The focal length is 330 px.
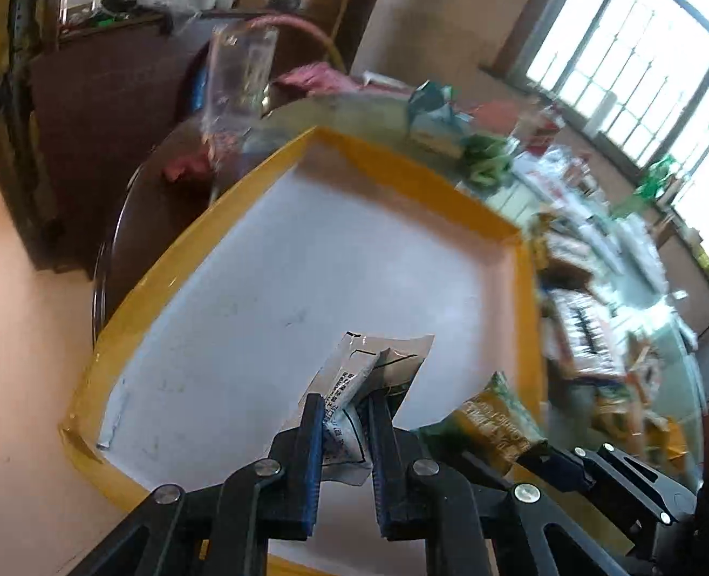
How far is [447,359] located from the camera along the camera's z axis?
0.721ft

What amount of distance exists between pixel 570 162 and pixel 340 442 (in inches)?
37.36

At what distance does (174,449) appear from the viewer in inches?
5.08

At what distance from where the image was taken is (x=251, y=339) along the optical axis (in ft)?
0.59

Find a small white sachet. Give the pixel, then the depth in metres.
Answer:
(376, 367), 0.113 metres

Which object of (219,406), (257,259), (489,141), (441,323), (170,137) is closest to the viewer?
(219,406)

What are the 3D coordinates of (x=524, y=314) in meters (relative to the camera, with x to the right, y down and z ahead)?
(0.132, 0.019, 0.234)

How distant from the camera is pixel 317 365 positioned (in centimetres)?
18.5

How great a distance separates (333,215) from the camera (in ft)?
0.88

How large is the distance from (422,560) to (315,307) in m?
0.16

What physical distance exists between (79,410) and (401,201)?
11.76 inches

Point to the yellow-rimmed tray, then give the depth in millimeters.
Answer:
[198, 254], 187 millimeters

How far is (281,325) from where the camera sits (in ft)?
0.63

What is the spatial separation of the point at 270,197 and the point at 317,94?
1.199 ft

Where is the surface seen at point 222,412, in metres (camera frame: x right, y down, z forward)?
(-0.067, 0.062, 0.150)

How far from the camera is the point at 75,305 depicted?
0.87 m

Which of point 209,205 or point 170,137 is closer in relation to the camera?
point 209,205

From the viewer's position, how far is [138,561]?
4.2cm

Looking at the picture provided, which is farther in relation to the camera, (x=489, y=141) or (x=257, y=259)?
(x=489, y=141)
